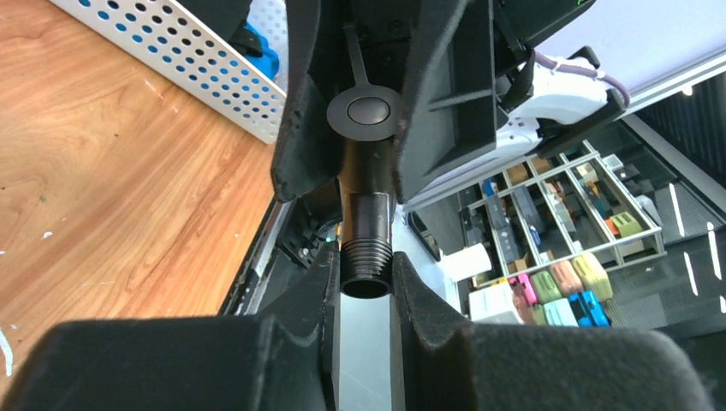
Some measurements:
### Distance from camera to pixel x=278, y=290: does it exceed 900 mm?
No.

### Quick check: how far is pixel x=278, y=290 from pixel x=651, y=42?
754 mm.

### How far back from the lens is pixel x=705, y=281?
3646 mm.

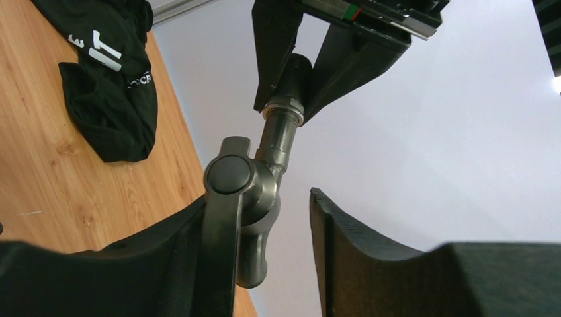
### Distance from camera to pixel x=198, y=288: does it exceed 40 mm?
Yes.

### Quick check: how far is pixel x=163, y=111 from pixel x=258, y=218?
604 mm.

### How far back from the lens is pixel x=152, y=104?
506 mm.

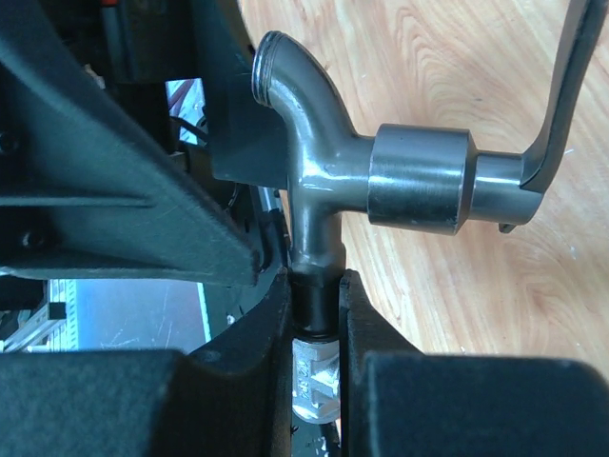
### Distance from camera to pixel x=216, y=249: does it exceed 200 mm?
No.

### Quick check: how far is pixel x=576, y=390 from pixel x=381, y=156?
79 mm.

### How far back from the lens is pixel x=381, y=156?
103 mm.

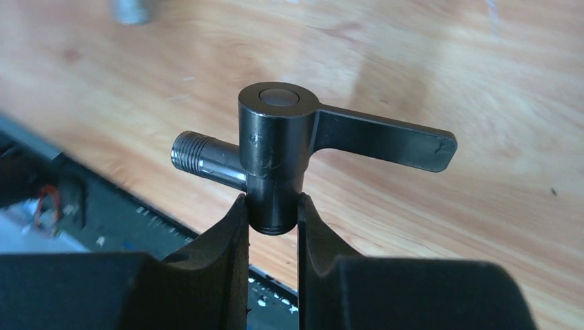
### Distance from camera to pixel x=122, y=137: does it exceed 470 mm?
No.

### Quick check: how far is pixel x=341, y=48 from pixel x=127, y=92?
197 mm.

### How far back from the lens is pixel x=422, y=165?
114 mm.

